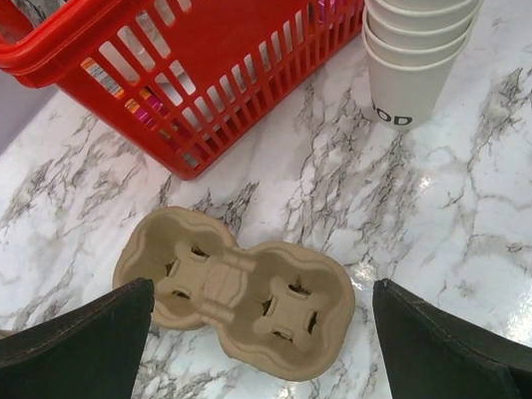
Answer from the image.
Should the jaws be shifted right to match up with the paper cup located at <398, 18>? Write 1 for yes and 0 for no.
1
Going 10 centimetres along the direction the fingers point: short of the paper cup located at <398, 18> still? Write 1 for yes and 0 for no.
1
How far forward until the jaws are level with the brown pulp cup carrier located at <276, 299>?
around 0.110 metres
